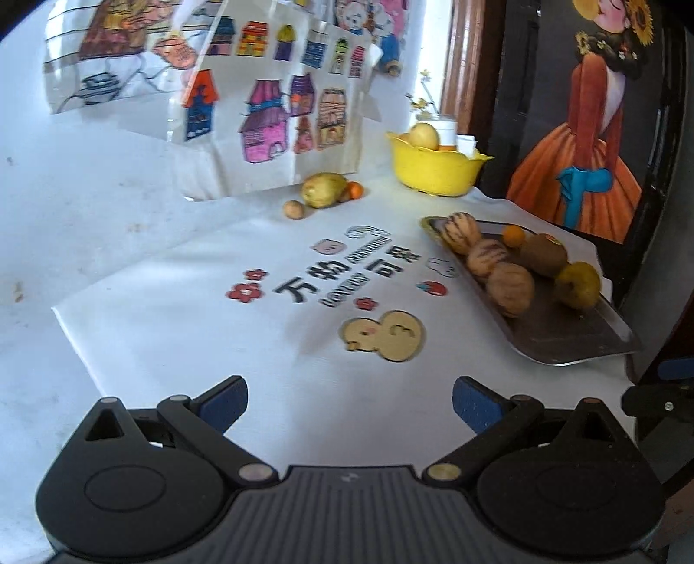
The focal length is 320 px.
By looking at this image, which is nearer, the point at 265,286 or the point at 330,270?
the point at 265,286

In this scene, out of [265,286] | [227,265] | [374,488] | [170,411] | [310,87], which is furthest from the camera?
[310,87]

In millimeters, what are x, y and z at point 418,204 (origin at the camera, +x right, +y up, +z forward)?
(121, 167, 535)

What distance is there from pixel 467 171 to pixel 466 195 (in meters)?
0.09

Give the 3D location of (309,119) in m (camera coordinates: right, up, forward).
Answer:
(-0.057, 0.263, 0.415)

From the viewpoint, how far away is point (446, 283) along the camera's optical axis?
323 millimetres

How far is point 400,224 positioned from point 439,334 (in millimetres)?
238

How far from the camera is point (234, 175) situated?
348 millimetres

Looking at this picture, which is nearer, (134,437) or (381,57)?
(134,437)

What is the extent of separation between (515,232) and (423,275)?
19.2cm

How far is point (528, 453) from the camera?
0.06m

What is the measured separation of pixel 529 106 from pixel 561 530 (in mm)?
1021

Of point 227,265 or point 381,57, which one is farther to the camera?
point 381,57

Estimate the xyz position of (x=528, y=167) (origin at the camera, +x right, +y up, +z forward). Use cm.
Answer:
(54.6, 40.3, 80.9)

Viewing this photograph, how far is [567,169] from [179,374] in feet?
3.63

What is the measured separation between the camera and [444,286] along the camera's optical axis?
0.32 meters

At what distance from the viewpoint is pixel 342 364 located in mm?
217

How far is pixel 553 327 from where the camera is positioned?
0.903 feet

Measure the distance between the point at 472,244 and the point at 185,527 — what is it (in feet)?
1.24

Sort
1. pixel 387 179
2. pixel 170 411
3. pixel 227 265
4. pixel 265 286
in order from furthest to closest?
1. pixel 387 179
2. pixel 227 265
3. pixel 265 286
4. pixel 170 411

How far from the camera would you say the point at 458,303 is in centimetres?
29.5

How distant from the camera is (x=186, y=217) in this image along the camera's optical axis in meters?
0.33

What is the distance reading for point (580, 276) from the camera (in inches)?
10.87
